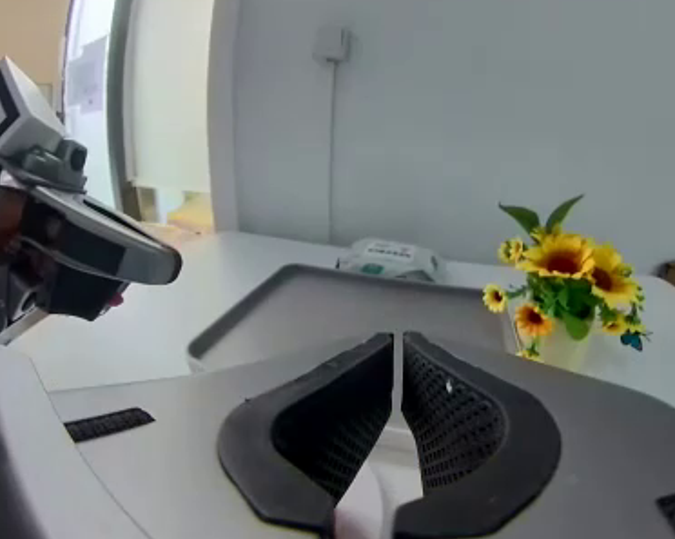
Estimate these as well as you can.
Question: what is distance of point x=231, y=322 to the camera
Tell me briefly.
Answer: Depth: 39.6 cm.

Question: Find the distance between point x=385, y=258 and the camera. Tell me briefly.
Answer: Its depth is about 48.9 cm.

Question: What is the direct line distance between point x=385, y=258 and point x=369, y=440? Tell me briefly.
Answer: The distance is about 40.4 cm.

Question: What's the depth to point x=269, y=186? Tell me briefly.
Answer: Around 75.0 cm.

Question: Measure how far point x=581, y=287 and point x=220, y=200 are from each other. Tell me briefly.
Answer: I get 86.1 cm.

